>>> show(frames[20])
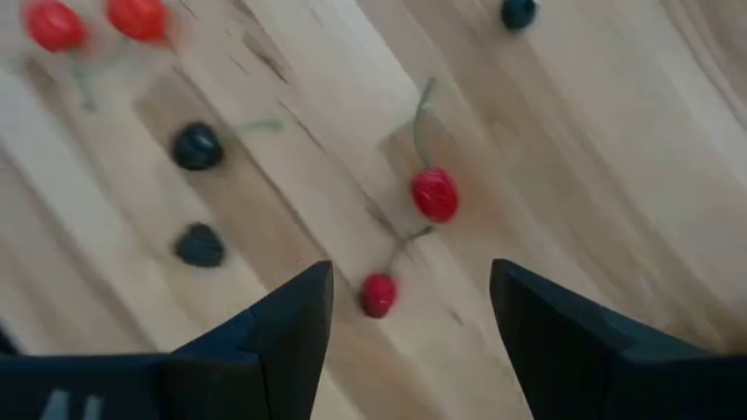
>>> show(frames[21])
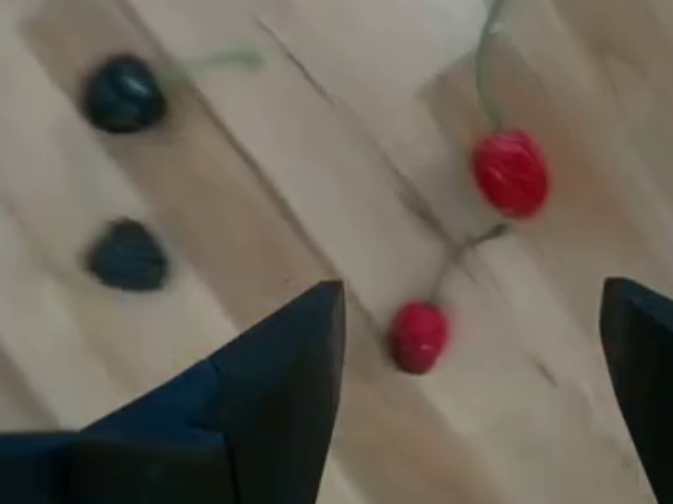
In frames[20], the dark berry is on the left.
